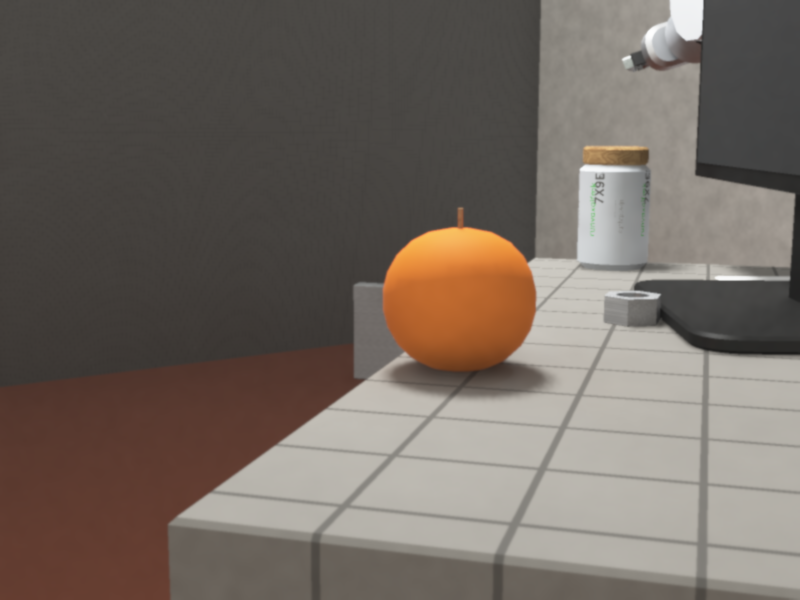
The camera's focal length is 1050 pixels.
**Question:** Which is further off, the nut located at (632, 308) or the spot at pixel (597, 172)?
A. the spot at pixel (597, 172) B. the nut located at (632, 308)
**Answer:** A.

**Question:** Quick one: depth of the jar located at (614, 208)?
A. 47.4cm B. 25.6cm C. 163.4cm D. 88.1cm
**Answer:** D.

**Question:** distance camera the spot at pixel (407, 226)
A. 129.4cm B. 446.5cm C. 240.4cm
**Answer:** B.

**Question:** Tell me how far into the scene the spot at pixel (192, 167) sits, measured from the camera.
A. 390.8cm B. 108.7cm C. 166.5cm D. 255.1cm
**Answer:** A.

